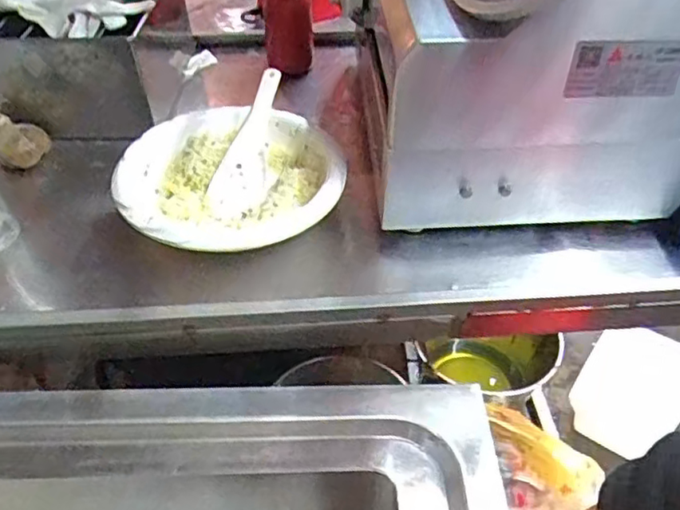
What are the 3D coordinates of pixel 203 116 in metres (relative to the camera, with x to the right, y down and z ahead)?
(-0.158, -0.160, 0.723)

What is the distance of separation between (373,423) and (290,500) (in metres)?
0.11

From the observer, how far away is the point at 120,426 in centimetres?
56.9

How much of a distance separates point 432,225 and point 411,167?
79 millimetres

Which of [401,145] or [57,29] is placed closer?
[401,145]

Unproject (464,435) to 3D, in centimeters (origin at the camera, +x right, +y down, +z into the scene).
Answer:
(11.7, 16.9, 58.6)

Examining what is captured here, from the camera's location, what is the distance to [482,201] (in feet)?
2.11

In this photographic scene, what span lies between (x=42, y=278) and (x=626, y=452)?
48.84 inches

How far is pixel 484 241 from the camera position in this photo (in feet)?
2.23

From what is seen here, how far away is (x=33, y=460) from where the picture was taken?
1.792 feet

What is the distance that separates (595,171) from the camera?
2.055 ft

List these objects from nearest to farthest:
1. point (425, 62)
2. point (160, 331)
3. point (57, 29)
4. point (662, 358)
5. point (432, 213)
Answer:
point (425, 62) < point (160, 331) < point (432, 213) < point (57, 29) < point (662, 358)

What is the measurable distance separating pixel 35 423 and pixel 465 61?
1.642ft

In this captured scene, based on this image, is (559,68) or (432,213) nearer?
(559,68)

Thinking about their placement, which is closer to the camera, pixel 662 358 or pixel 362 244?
pixel 362 244

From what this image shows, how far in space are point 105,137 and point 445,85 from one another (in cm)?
47.0

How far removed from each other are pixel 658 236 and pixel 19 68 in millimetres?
759

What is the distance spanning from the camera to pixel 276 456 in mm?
562

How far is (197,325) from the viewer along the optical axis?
0.58 m

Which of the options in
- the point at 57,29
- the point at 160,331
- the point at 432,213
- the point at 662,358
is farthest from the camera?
the point at 662,358

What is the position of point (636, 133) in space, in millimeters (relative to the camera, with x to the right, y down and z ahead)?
(282, -116, 595)

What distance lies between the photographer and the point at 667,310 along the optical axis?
2.050 ft

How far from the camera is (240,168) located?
0.71 meters
